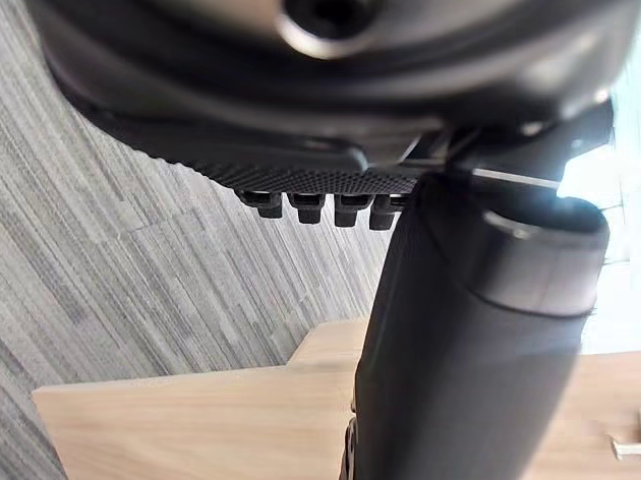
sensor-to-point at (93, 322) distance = 674 millimetres
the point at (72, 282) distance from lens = 660 millimetres
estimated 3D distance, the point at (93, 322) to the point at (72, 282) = 97 millimetres
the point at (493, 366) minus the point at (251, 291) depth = -1040 millimetres
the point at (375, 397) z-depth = 59 millimetres
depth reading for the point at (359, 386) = 68 millimetres
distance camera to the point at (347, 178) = 72 millimetres
